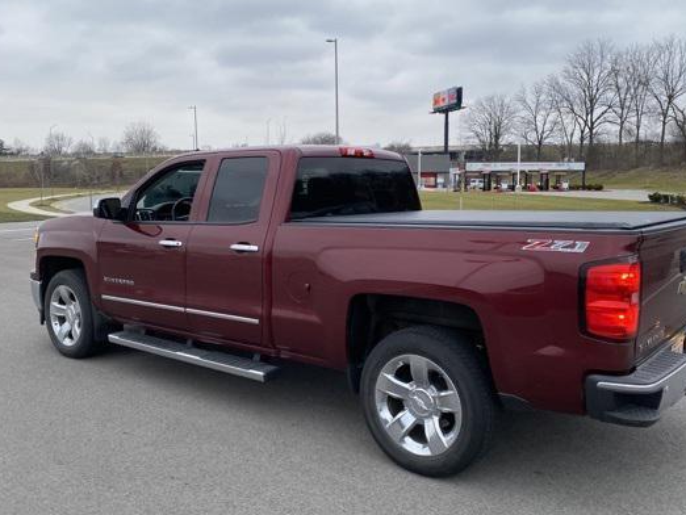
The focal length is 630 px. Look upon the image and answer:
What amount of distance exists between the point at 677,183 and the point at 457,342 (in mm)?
79967

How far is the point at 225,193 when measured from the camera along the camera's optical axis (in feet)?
15.0

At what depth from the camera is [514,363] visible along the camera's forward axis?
3.16 meters

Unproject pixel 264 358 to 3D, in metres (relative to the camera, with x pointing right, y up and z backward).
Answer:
(-0.57, -0.73, -4.66)

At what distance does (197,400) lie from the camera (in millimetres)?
4725

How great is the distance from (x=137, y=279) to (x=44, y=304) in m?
1.67

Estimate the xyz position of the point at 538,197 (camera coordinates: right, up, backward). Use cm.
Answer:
(1475, 452, -4784)

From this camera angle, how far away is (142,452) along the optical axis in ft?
12.5

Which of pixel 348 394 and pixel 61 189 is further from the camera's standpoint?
pixel 61 189

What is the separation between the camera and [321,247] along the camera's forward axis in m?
3.84

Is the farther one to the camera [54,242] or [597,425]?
[54,242]

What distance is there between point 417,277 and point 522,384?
752mm

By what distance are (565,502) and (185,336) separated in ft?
9.52

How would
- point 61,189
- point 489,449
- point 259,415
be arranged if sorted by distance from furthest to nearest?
point 61,189 > point 259,415 > point 489,449

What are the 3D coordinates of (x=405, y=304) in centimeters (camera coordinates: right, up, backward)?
(36, -27, -372)

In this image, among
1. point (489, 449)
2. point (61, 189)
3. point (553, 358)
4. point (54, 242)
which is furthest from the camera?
point (61, 189)

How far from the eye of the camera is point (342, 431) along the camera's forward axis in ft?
13.6

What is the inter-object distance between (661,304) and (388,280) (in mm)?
1414

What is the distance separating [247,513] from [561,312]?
1.79 metres

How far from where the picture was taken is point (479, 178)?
74008 millimetres

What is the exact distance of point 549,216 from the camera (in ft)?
12.1

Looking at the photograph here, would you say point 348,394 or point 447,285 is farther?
point 348,394

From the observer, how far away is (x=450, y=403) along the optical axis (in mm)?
3424
